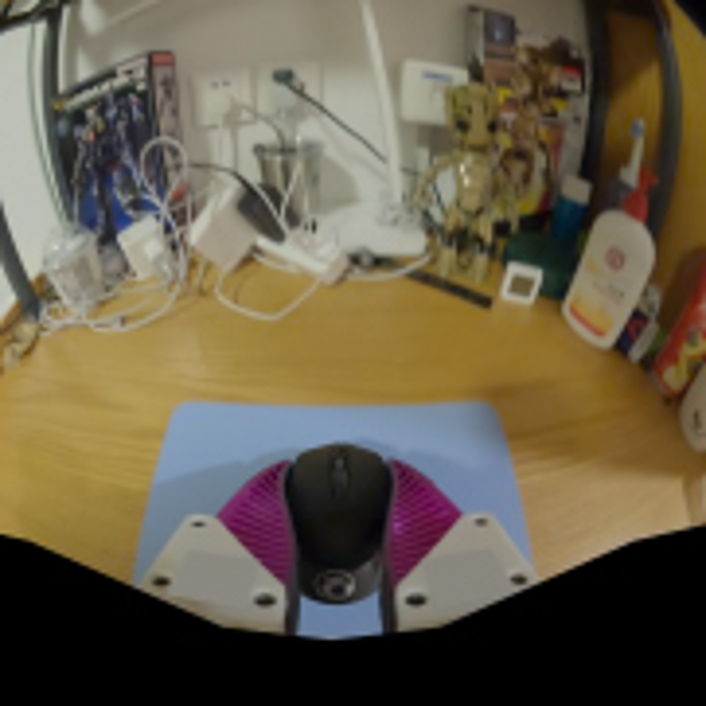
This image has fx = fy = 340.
Can you tell if the point at [388, 392] is closer to the camera than the point at [442, 91]?
=> Yes
the point at [559, 341] vs the point at [126, 528], which is further away
=> The point at [559, 341]
Determine whether the point at [259, 349] or the point at [442, 442] is closer to the camera.
=> The point at [442, 442]
How far is the point at [590, 278] from me, looking through this camera?
=> 28.8 cm
I need the actual distance from the point at [126, 528] to the point at [259, 349], not the on-screen one.
=> 20.0 cm
how far the point at [442, 442] from the point at [559, 341]
=> 19.2 cm
